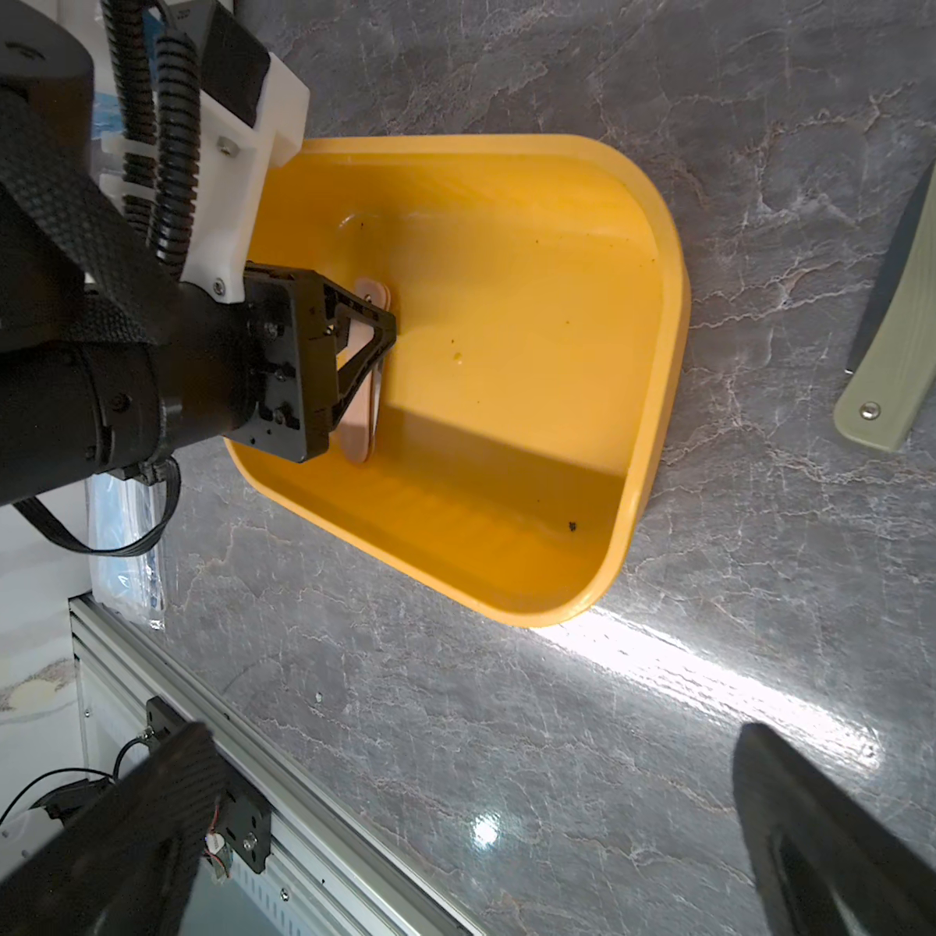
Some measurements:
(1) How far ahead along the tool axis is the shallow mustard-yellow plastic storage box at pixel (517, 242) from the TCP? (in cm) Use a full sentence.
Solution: Ignoring sideways offset, the shallow mustard-yellow plastic storage box at pixel (517, 242) is ahead of the fingertips along the tool axis by 20.1 centimeters.
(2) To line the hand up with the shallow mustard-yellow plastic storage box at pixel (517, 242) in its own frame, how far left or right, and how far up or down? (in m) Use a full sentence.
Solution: Move the gripper 0.021 meters to the right and 0.061 meters up.
